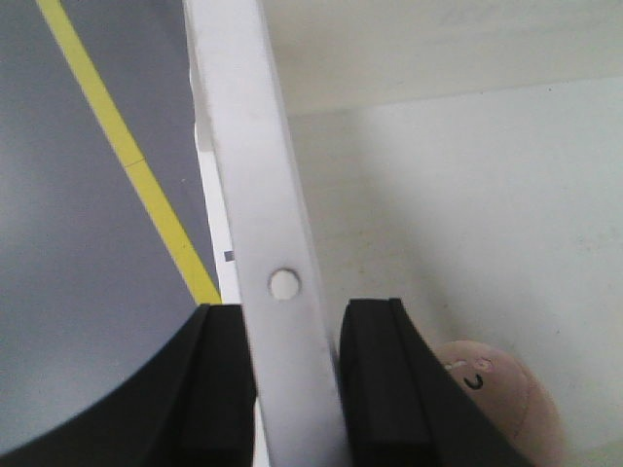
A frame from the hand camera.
Operator: Depth ordering question: pixel 15,368 in front of pixel 540,338 relative to the camera? Yes or no?
Robot: No.
Operator: Which object has the greater depth, pixel 350,26 or pixel 152,229?
Robot: Pixel 152,229.
Operator: How much farther than pixel 277,315 is pixel 28,258 from the camera? A rough figure will do.
Robot: 41 in.
Operator: What's the range from the camera to pixel 395,281? A rough figure will do.
Robot: 13 in.
Operator: Between pixel 540,338 and pixel 15,368, how far is it? A rough figure will do.
Robot: 43 in.
